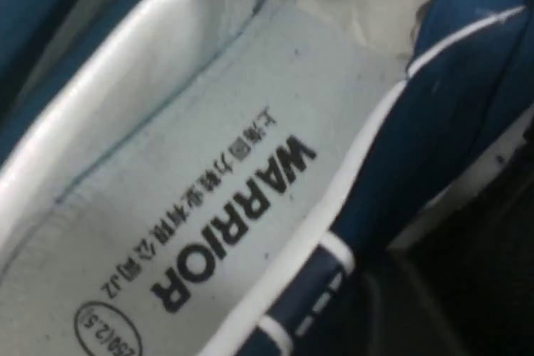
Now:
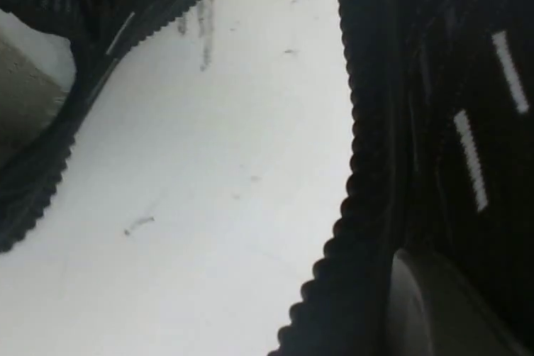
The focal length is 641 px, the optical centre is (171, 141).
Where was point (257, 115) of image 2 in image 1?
out of view
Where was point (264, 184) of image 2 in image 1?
out of view
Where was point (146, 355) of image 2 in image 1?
out of view
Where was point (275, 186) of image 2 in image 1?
out of view
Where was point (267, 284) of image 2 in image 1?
out of view
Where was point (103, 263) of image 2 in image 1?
out of view
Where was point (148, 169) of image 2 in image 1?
out of view
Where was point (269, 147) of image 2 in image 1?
out of view
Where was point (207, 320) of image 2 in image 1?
out of view
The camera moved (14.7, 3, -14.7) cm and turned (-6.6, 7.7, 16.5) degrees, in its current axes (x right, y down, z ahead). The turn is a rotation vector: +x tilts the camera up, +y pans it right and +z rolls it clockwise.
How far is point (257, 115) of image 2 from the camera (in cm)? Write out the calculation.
In image 1: out of view, so can't triangulate
Depth by eye ≈ 33.7 cm
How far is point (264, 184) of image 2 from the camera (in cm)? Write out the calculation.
In image 1: out of view, so can't triangulate
Depth by eye ≈ 33.1 cm
